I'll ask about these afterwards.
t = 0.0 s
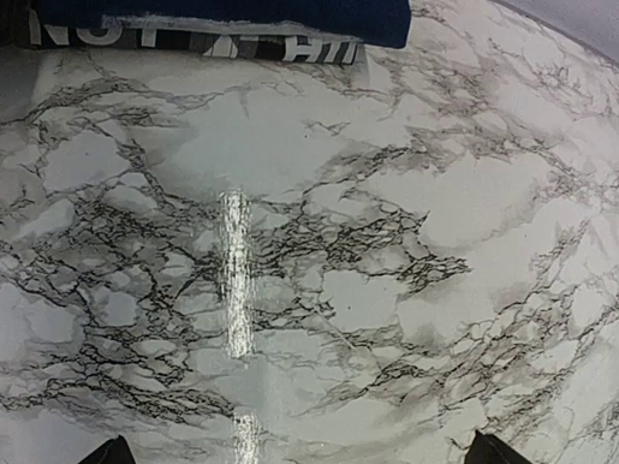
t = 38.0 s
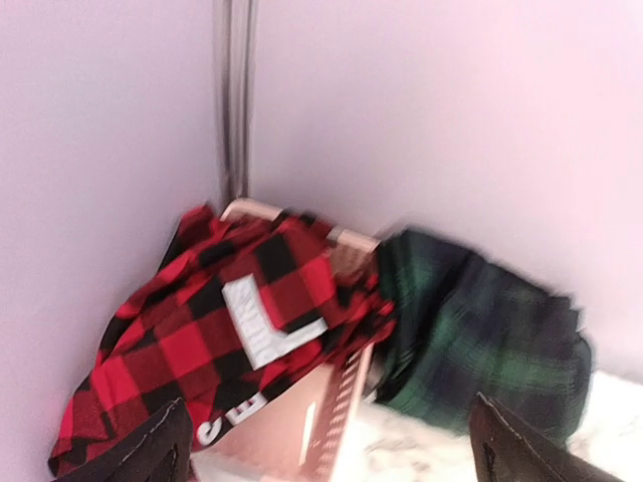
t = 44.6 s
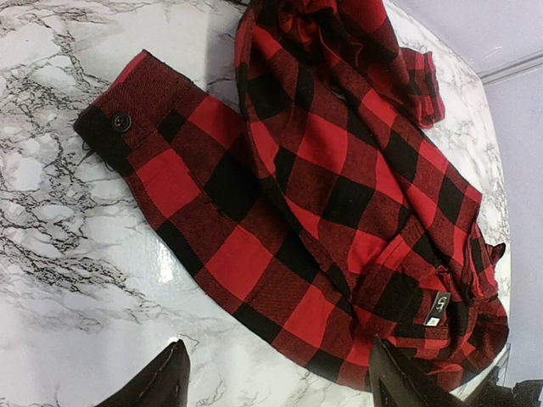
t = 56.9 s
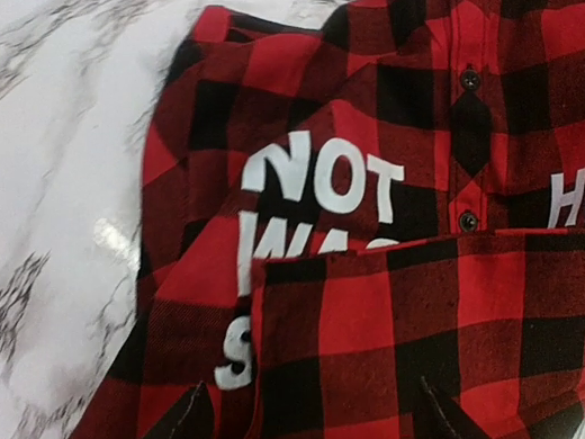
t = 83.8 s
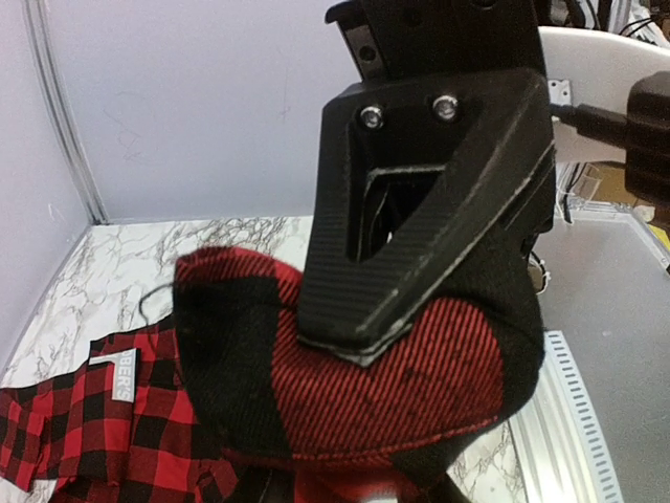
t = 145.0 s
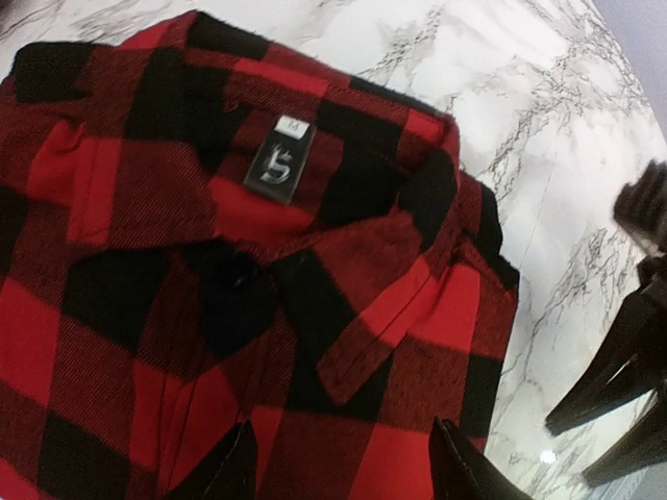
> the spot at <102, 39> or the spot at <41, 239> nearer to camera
spot at <41, 239>
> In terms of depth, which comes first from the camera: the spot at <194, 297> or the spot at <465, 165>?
spot at <194, 297>
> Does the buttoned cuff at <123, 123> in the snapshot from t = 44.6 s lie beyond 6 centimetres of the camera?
yes
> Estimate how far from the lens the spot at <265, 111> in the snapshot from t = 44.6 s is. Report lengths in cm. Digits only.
21.2
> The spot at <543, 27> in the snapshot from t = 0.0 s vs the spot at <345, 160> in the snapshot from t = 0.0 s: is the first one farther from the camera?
yes
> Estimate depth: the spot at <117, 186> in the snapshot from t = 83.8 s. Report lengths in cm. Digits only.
63.3
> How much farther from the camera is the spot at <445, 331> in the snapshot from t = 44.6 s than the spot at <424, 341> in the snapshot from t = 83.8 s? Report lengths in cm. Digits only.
17.7
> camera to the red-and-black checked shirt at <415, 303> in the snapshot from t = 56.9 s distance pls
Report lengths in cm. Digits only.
18.7
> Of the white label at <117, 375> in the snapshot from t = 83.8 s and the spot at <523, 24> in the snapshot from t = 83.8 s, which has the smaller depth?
spot at <523, 24> in the snapshot from t = 83.8 s
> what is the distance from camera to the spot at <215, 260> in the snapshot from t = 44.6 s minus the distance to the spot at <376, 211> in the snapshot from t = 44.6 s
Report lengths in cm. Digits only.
-5.2
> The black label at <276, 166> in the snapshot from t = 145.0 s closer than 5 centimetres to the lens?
no
